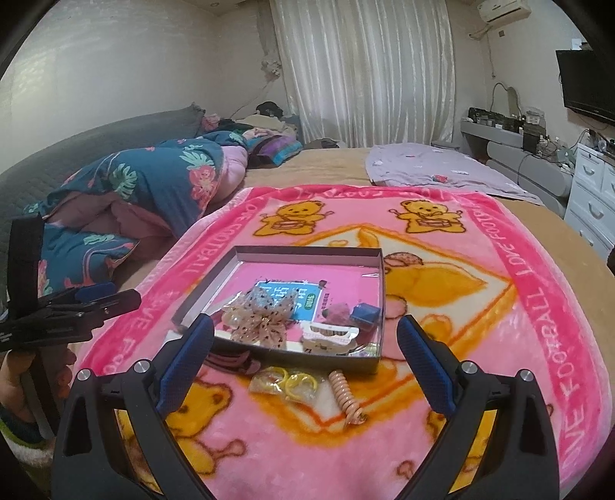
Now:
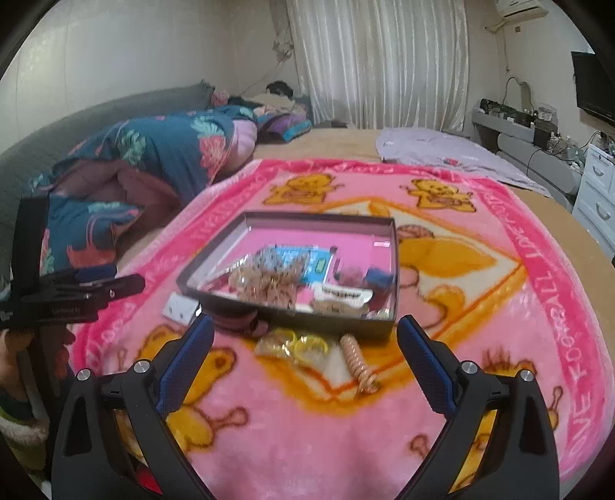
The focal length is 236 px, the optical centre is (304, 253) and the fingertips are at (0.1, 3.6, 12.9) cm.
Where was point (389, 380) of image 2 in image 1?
[376, 413]
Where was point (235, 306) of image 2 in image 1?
[229, 346]
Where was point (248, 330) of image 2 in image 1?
[242, 368]
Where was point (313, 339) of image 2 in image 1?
[303, 375]
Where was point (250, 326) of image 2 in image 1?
[244, 365]
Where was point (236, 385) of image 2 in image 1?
[233, 420]
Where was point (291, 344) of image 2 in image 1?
[283, 380]
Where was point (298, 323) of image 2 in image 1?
[288, 361]
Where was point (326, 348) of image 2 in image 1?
[316, 384]
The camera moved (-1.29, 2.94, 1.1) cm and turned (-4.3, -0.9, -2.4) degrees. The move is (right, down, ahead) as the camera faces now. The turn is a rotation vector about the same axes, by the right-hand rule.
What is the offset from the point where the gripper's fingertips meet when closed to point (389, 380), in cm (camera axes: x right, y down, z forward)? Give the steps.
Same point in image 1: (376, 413)
Lens distortion: significant, but it mostly cancels in the depth
With the camera's turn undone = (376, 413) rotated by (4.3, 0.9, 2.4) degrees = (370, 392)
Disparity in x = 370 − 389 = -19 px
Pixels from centre = 370 − 304 = 66 px
Depth = (focal length × move right − pixels from centre × move ahead) ÷ disparity = (236 × (-1.29) − 66 × 1.1) ÷ (-19) = (-304.44 − 72.6) ÷ (-19) = -377.04 ÷ (-19) = 19.8 cm
Right of the camera ≈ 8.4 cm
Down from the camera ≈ 12.6 cm
Offset = (right, down, depth) − fingertips = (8.4, 12.6, 19.8) − (0.1, 3.6, 12.9) = (8.3, 9.0, 6.9) cm
Between the fingers? no
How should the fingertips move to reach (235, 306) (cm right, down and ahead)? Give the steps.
Same point in image 1: (229, 346)
Lens distortion: too large to triangulate
Depth by eye ≈ 27.8 cm
Right of the camera ≈ -8.5 cm
Down from the camera ≈ 6.6 cm
Offset = (right, down, depth) − fingertips = (-8.5, 6.6, 27.8) − (0.1, 3.6, 12.9) = (-8.6, 3.0, 14.9) cm
Between the fingers? no
